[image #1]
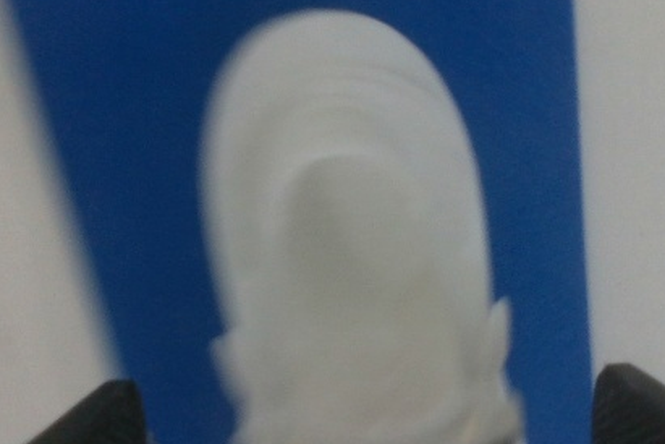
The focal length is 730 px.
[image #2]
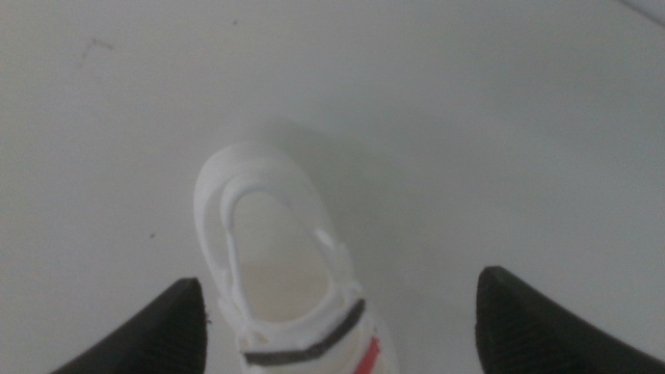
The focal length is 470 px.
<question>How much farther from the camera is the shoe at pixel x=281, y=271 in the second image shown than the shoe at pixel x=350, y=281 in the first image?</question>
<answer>4.0 cm</answer>
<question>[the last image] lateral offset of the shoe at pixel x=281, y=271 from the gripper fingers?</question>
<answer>left by 2.6 cm</answer>
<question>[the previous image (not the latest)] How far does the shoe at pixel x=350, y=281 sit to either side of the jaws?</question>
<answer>left by 0.5 cm</answer>
